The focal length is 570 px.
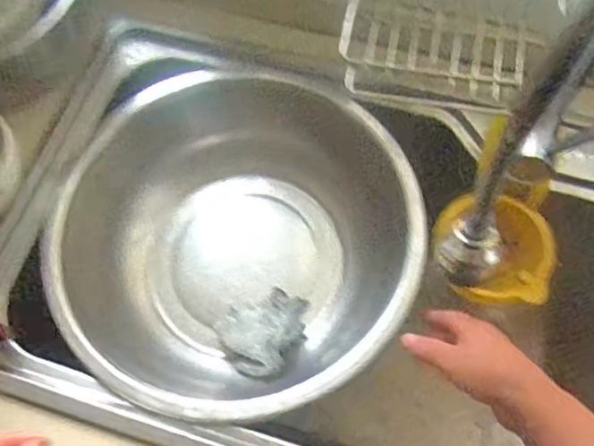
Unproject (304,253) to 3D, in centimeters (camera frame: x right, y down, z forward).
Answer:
(0.9, 3.7, 70.4)

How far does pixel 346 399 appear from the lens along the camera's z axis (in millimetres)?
698

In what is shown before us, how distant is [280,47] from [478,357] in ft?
1.365

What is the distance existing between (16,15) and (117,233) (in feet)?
0.830

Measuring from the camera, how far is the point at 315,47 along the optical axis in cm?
65.3

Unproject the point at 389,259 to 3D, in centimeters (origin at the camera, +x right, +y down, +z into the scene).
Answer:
(10.3, 4.0, 63.9)

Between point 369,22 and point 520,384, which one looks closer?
point 520,384

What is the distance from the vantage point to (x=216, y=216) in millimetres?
714

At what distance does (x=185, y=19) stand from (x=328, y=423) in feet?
1.693

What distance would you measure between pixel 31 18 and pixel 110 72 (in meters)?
0.105

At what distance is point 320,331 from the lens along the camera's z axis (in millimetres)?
656

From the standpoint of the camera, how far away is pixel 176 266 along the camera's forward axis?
0.693 metres

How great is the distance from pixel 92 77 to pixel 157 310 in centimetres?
28.5

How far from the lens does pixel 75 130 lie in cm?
66.5

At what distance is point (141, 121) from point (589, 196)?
19.48 inches

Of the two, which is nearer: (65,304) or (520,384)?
(520,384)

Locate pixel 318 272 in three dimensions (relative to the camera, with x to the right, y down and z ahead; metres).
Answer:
(0.025, 0.060, 0.690)

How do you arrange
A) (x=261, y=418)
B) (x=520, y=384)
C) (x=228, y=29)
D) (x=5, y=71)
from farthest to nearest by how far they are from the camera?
1. (x=228, y=29)
2. (x=5, y=71)
3. (x=261, y=418)
4. (x=520, y=384)

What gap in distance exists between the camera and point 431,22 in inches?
20.90

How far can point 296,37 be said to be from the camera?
2.167 ft

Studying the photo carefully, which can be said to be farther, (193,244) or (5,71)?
(193,244)

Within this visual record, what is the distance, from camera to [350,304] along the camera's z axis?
0.658m

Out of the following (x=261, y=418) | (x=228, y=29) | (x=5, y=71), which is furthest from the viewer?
(x=228, y=29)
